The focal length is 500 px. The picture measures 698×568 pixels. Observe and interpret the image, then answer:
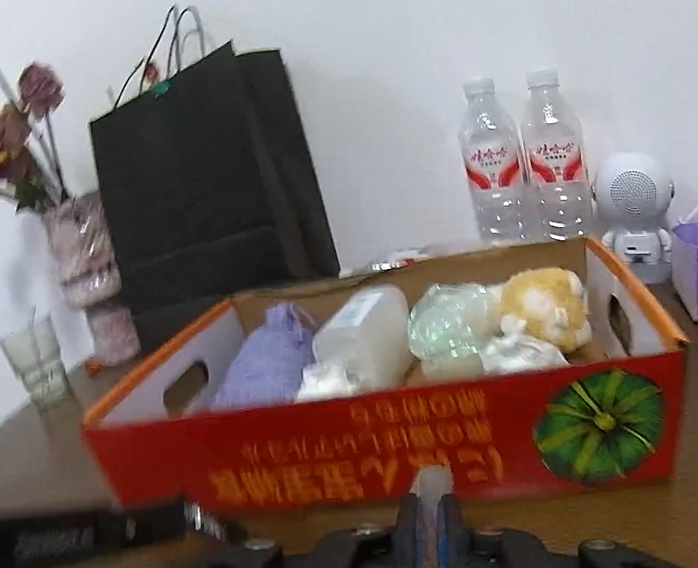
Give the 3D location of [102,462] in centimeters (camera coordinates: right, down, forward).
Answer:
(-15.3, 9.8, 27.0)

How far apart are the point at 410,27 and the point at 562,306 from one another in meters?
0.388

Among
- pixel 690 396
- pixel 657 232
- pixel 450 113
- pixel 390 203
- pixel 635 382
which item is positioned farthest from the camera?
pixel 390 203

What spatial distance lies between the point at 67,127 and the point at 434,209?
596 mm

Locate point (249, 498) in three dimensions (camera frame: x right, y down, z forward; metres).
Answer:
(-0.055, 0.110, 0.248)

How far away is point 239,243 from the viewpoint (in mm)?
529

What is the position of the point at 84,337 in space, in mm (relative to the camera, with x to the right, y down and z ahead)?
(-482, 72, 833)

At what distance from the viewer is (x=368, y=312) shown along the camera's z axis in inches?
13.26

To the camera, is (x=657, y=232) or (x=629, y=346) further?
(x=657, y=232)

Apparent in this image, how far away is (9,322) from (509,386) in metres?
1.067

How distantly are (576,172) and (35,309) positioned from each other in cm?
93.4

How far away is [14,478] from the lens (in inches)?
15.64

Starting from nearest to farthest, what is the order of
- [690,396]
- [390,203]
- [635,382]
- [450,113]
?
1. [635,382]
2. [690,396]
3. [450,113]
4. [390,203]

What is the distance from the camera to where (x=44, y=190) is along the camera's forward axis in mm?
602

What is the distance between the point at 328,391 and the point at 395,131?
14.04 inches

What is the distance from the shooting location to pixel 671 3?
0.409 m

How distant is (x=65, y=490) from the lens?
34.6cm

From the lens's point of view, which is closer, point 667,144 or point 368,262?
point 667,144

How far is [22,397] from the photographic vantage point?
3.213 feet

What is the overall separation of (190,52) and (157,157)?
0.176 metres

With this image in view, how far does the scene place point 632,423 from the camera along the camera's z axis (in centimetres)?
18.2

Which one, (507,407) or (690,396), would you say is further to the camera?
(690,396)

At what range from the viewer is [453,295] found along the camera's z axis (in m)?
0.325
